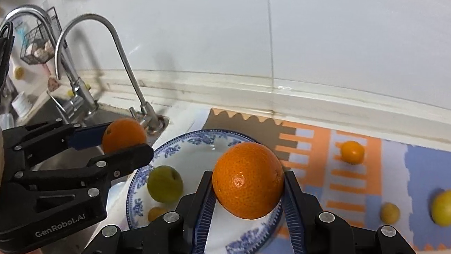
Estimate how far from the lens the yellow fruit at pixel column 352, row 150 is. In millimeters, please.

~267 mm

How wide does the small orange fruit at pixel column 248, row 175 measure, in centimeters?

~3.7 cm

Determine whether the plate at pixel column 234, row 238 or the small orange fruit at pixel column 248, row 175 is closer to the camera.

the small orange fruit

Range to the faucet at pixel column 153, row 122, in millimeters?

~385 mm

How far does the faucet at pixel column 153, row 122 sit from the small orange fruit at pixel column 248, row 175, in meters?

~0.343 m

